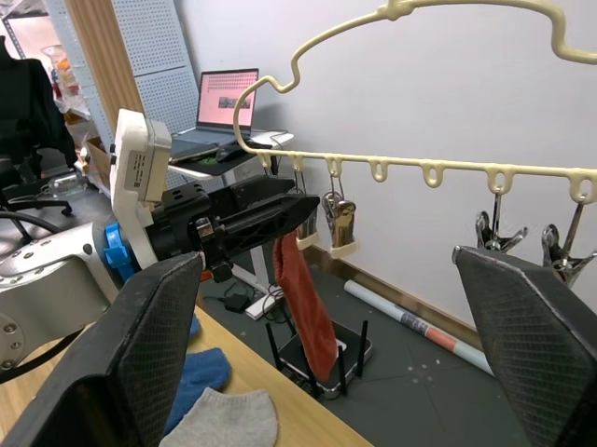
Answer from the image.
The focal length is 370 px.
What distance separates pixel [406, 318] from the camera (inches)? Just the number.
50
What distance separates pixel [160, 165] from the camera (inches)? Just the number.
8
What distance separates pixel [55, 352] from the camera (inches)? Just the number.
9
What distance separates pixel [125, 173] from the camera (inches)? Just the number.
7
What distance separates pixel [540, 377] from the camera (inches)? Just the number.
3
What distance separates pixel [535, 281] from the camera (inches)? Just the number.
3
